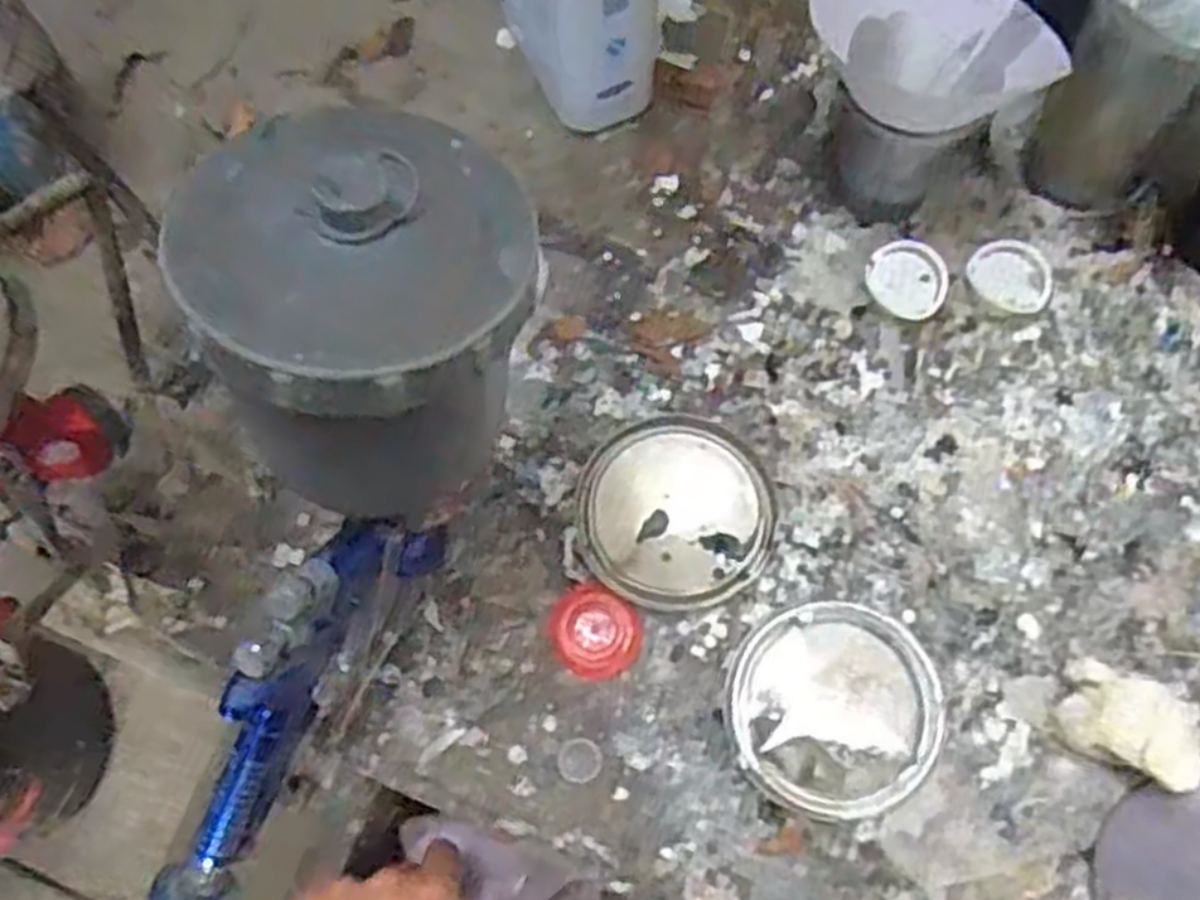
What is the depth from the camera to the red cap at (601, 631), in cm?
48.0
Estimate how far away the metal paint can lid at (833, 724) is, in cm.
46.5
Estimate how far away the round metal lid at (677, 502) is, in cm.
49.9
